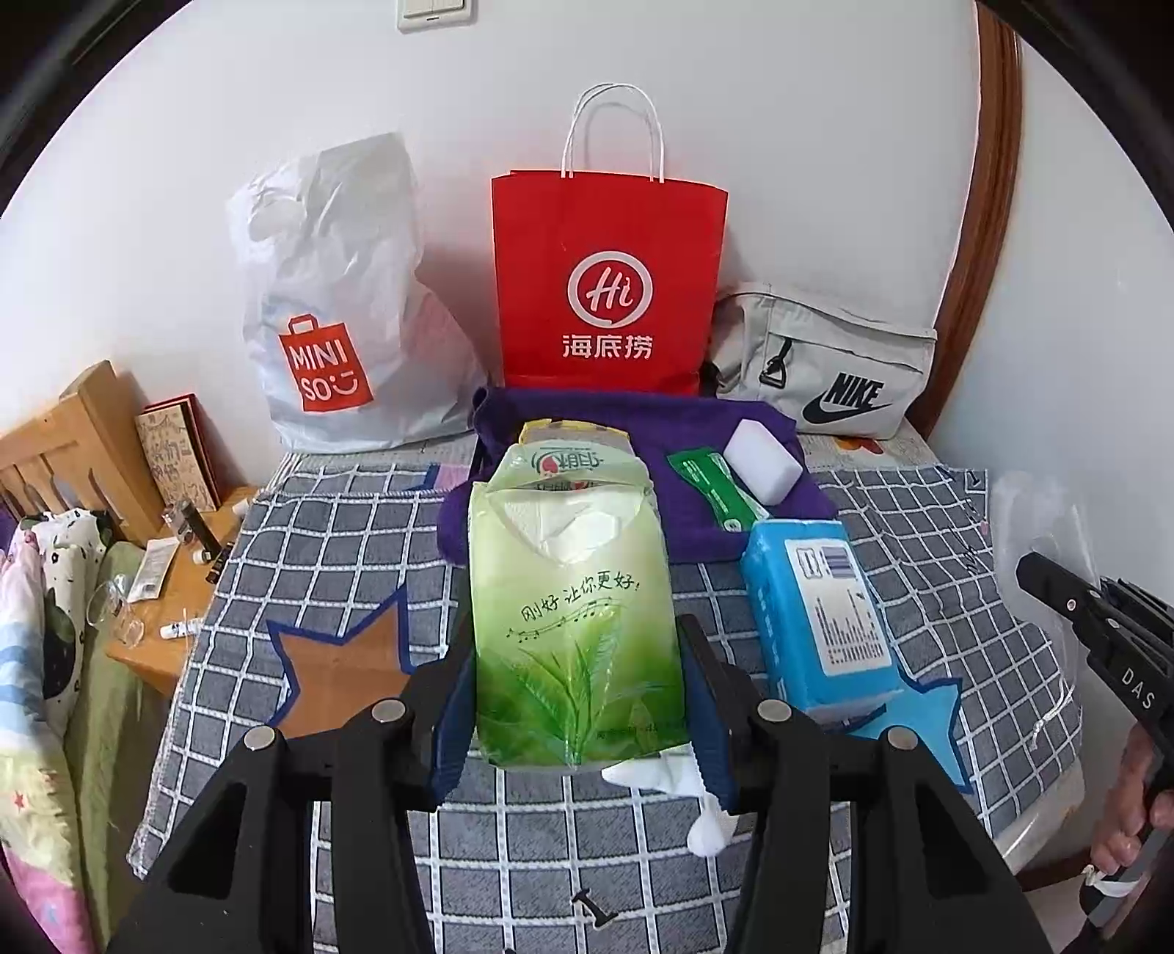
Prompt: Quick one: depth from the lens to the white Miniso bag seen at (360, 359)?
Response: It's about 35.5 centimeters away.

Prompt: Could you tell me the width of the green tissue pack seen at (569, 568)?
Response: My estimate is 4.9 centimeters.

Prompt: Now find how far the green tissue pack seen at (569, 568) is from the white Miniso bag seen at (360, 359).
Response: Roughly 34.7 centimeters in a straight line.

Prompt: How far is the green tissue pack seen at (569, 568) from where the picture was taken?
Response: Estimated at 10.9 centimeters.

